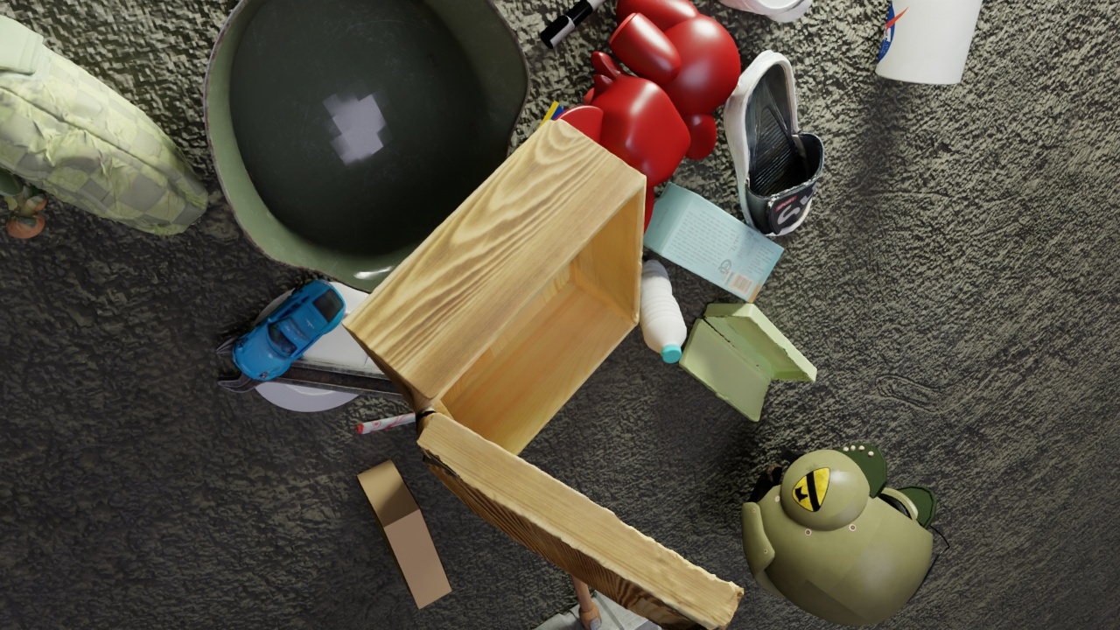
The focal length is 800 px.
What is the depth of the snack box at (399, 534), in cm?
83.7
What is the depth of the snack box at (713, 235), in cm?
90.1
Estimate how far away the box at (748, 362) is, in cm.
100.2
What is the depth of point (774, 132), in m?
0.836
